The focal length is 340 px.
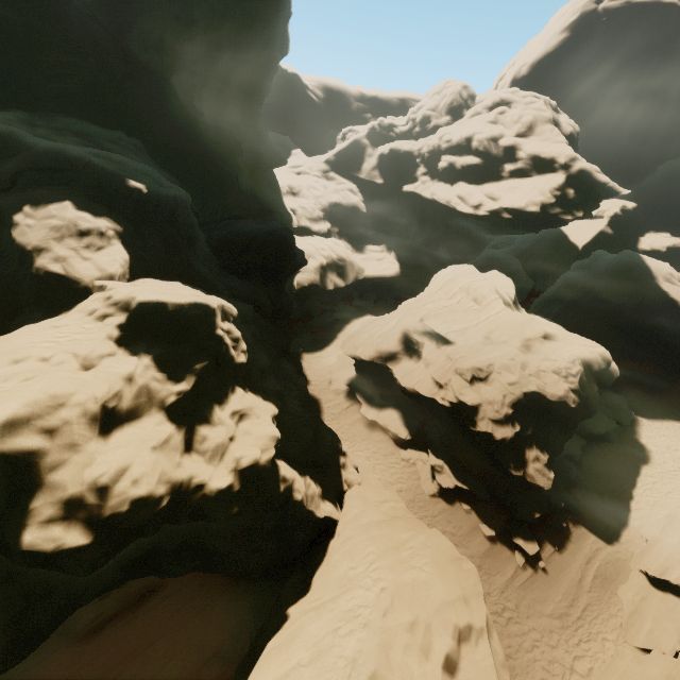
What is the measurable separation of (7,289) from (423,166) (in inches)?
1795

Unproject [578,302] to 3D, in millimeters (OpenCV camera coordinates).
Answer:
(26046, -4119, 37125)

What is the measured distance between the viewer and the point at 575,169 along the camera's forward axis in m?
32.7

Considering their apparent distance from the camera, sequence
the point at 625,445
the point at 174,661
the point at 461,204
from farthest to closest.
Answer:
the point at 461,204
the point at 625,445
the point at 174,661

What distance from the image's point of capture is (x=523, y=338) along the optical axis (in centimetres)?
2206

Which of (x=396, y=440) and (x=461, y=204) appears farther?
(x=461, y=204)

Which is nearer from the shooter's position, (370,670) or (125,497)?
(125,497)

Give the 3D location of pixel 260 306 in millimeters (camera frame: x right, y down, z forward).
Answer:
(-4711, -1992, 20234)

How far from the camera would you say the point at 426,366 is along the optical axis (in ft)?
72.0

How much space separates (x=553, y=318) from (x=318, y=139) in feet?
189

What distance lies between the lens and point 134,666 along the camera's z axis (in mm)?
12617

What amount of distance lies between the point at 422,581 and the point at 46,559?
9.69 meters

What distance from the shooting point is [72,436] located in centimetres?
740

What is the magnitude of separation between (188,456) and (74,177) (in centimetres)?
1289

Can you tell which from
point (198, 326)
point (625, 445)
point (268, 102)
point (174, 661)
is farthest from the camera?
point (268, 102)

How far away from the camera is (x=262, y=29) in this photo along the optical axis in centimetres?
2666

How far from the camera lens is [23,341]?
8.68m

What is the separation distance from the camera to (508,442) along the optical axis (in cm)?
1791

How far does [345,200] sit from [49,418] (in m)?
44.8

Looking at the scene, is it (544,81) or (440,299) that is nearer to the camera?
(440,299)

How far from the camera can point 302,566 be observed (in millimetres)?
12148

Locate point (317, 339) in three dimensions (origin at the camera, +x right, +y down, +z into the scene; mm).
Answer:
(-2228, -52, 33156)

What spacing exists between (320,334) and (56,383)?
2659 cm
